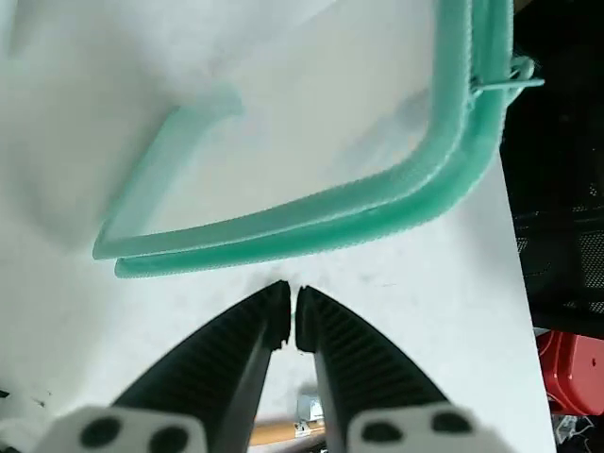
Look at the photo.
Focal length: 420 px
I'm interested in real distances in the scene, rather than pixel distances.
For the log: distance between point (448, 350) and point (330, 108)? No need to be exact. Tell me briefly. Best guess: 27 centimetres.
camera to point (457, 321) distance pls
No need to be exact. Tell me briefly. Looks like 45 centimetres.
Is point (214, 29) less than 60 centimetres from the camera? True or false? True
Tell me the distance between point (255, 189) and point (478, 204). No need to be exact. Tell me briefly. ~29 centimetres
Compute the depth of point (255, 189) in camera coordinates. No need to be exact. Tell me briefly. Maybe 30 centimetres.
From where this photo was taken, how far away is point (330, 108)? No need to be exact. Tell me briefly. Point (330, 108) sits about 36 centimetres away.
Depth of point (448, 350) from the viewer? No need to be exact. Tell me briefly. Roughly 43 centimetres.
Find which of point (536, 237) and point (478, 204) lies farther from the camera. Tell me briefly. Point (536, 237) lies farther out.
